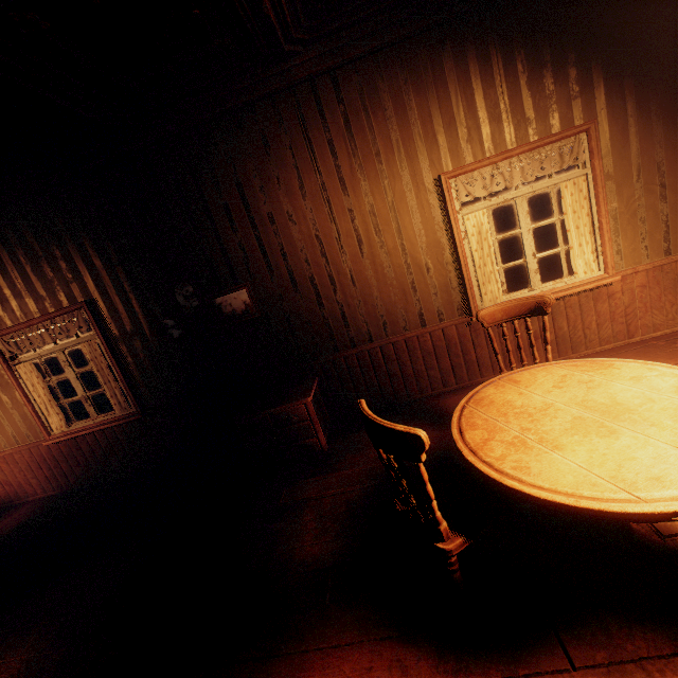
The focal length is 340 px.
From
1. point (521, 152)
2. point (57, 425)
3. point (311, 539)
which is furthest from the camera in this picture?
point (57, 425)

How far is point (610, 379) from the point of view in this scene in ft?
6.81

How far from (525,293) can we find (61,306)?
5.69 m

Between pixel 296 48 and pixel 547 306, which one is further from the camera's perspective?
pixel 296 48

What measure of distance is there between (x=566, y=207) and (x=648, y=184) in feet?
2.78

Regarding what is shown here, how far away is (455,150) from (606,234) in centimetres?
185

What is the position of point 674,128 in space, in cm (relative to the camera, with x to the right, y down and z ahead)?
(337, -211, 340)

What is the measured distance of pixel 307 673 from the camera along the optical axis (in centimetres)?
183

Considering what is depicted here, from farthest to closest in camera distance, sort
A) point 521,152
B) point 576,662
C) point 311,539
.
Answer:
point 521,152 → point 311,539 → point 576,662

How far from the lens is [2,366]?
452 cm

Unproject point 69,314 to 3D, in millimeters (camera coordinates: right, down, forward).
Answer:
(-3408, -315, 4285)

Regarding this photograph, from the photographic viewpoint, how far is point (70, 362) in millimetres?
4574

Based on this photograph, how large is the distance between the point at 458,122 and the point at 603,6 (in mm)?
1557

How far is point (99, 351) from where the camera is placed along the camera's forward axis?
441 centimetres

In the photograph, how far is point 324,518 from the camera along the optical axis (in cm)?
287

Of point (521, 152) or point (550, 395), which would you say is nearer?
point (550, 395)

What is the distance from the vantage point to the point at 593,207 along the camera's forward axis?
3592 mm

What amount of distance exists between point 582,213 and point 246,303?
152 inches

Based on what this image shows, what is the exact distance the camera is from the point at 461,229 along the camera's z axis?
12.3ft

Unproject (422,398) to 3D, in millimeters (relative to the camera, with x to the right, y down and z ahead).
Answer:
(1050, 756, 4281)

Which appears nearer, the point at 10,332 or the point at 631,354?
the point at 631,354

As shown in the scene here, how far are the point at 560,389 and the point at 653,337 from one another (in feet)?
9.41

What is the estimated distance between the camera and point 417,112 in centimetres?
351
